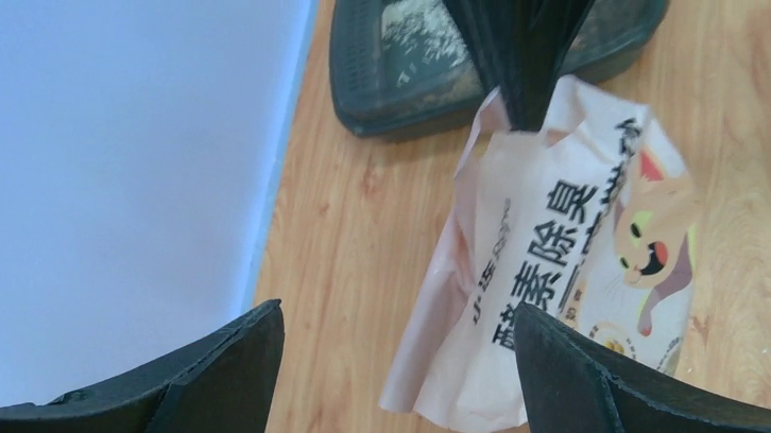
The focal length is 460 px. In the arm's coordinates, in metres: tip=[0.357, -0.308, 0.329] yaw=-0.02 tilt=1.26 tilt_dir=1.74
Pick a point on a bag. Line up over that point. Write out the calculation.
Bag: at (567, 239)
Spot straight below the gripper: (439, 327)
Gap right in the image ≈ 0.037 m
Gap up in the image ≈ 0.061 m
Image right, in the arm's axes = (cos(yaw), sin(yaw)) = (cos(-0.02), sin(-0.02)) = (1.000, -0.020)
Image up, in the arm's axes = (-sin(yaw), cos(yaw)) = (0.020, 1.000)
Move = gap right × image right + gap up × image up = 0.037 × (1.000, -0.020) + 0.061 × (0.020, 1.000) = (0.038, 0.060) m
Goal = tip + move = (0.357, -0.308) + (0.038, 0.060) = (0.395, -0.248) m
Length of the move = √(0.038² + 0.060²) = 0.071 m
Lined up before the move (within 0.02 m)? 0.071 ≥ 0.02, so no
